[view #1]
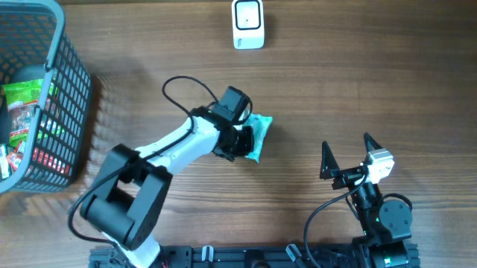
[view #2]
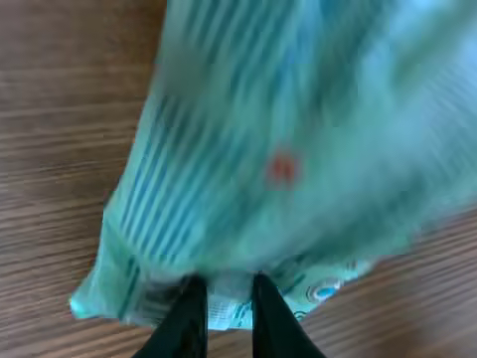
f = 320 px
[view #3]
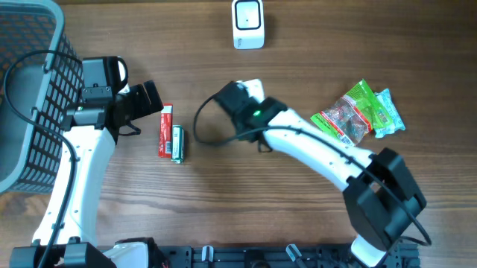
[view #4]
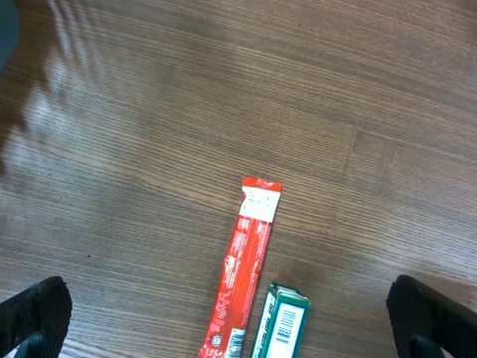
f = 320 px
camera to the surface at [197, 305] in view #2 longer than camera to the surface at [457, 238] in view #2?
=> No
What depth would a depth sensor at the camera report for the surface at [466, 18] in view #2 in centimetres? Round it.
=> About 11 cm.
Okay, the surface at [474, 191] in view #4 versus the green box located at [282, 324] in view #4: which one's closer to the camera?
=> That's the green box located at [282, 324] in view #4.
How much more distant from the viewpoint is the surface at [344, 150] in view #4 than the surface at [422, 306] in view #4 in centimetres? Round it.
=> 20 cm more distance.
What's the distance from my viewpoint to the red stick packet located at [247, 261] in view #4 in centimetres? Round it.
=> Around 25 cm.
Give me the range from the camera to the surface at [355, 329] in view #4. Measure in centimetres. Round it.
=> 27 cm, roughly.
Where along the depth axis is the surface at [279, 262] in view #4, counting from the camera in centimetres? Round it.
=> Depth: 26 cm.
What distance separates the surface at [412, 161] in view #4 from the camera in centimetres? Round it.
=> Close to 29 cm.
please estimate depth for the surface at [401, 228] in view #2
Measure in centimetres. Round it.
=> 15 cm, roughly.
